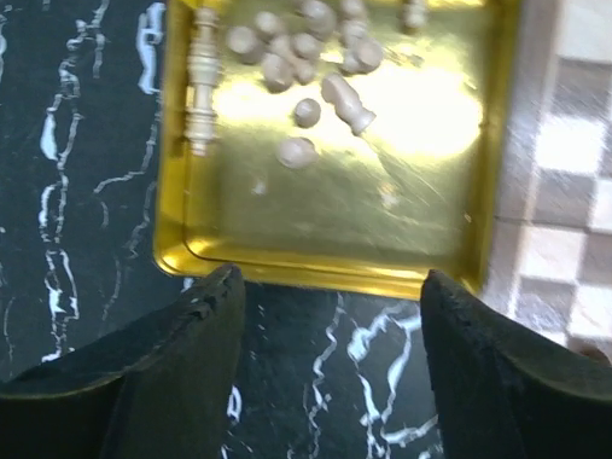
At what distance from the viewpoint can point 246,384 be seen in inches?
13.08

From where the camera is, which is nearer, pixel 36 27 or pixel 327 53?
pixel 327 53

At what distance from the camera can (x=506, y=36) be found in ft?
0.862

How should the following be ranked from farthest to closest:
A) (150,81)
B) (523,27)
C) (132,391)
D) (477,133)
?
(150,81) > (477,133) > (523,27) > (132,391)

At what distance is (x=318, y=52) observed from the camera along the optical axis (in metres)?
0.281

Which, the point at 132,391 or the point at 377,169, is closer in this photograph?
the point at 132,391

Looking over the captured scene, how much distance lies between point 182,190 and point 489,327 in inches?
9.47

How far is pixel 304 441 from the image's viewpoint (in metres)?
0.334

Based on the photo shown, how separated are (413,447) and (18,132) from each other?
1.021 feet

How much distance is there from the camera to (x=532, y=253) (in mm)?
275

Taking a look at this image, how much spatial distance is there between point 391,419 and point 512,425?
27.1 cm

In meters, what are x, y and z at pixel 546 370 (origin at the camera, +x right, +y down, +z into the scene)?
(0.035, 0.021, 0.075)

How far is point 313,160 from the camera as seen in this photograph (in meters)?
0.303

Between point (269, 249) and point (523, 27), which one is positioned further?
point (269, 249)

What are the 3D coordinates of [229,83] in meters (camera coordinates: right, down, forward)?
(-0.043, -0.084, 0.301)

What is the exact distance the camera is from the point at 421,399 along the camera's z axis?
0.321m

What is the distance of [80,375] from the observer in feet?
0.246

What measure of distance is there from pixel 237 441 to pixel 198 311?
26.2 centimetres

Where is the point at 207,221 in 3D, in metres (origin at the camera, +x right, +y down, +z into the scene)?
(-0.058, -0.005, 0.315)

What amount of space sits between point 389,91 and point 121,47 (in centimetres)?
15.9

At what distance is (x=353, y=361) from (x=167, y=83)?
19.2 cm

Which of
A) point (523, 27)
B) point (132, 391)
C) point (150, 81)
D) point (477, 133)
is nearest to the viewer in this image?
point (132, 391)

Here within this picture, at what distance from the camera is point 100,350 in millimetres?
88
